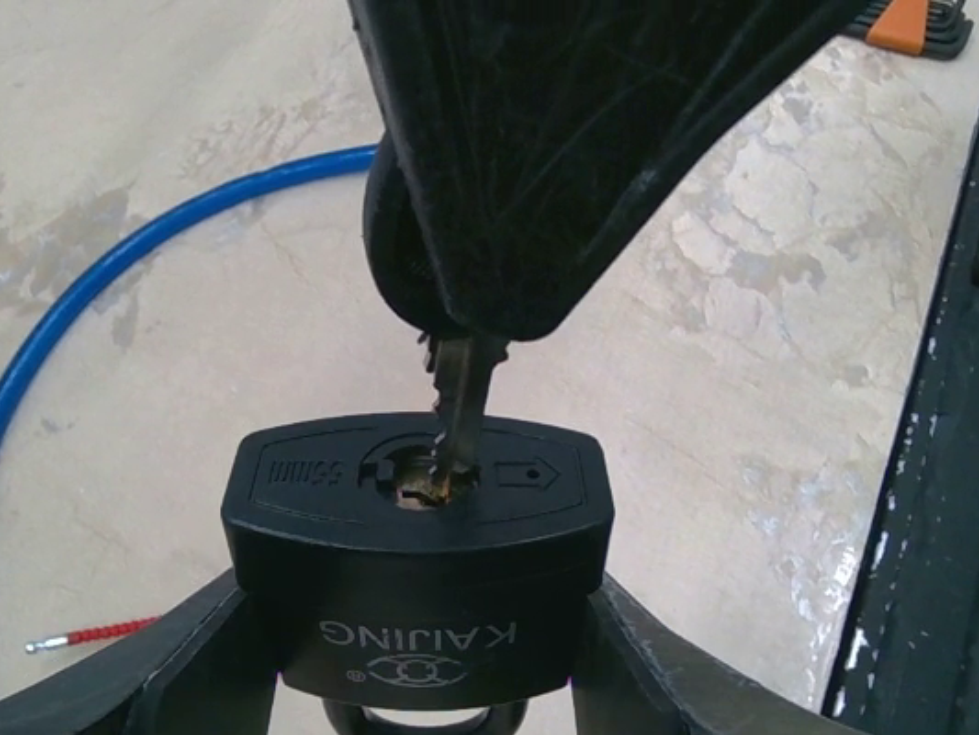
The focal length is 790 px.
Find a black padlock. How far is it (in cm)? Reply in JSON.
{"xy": [419, 596], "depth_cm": 11.1}
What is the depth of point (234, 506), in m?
0.111
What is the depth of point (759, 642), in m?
0.318
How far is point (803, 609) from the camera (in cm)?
32.4
